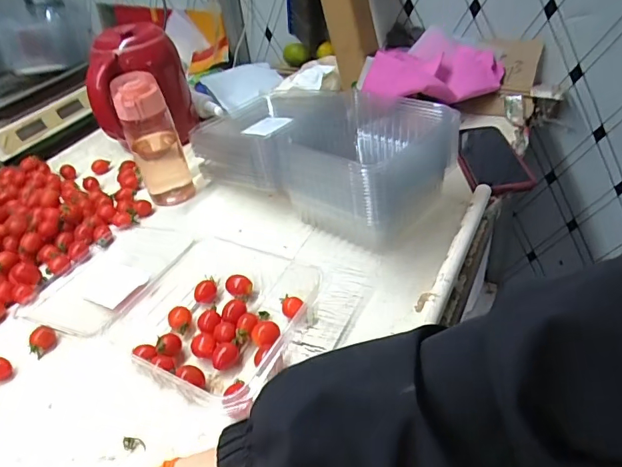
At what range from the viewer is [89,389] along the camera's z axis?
44.6 centimetres

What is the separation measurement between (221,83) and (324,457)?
905 mm

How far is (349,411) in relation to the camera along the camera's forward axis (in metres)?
0.238

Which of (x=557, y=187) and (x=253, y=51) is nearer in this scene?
(x=557, y=187)

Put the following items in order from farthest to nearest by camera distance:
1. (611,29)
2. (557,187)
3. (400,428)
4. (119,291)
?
(557,187)
(611,29)
(119,291)
(400,428)

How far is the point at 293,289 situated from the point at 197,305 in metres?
0.110

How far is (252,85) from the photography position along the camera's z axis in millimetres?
963

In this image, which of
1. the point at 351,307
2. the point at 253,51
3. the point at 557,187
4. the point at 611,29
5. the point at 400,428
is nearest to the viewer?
the point at 400,428

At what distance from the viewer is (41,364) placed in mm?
477

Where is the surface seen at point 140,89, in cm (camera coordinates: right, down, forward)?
(-22.9, -19.3, 61.6)

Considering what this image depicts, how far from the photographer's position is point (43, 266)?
59.5 cm

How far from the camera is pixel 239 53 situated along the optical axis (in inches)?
47.18

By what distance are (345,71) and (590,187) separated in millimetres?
489

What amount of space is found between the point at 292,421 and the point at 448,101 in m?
0.622

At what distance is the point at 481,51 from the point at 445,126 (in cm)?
32.1

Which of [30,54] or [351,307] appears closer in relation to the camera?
[351,307]

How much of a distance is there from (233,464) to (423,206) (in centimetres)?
40.1

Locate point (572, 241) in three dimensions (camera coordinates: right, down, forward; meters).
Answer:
(0.518, 0.015, 0.926)

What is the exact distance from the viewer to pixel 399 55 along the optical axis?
0.728 m

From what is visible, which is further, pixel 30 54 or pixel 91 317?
pixel 30 54

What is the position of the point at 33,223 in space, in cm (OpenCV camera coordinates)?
(-38.3, -1.4, 63.0)

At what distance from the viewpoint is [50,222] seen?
0.610m

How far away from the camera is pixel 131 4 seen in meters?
1.239
